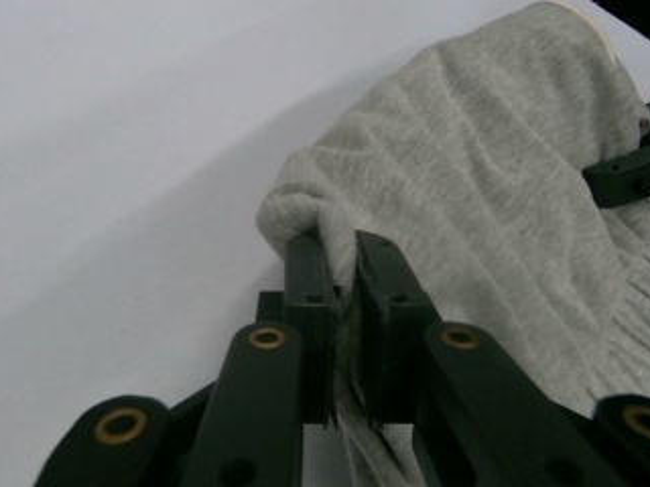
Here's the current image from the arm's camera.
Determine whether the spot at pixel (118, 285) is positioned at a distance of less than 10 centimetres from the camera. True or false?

false

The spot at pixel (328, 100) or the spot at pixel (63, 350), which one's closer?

spot at pixel (63, 350)

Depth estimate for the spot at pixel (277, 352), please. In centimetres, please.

6.8

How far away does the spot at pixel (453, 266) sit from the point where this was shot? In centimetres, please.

15.7

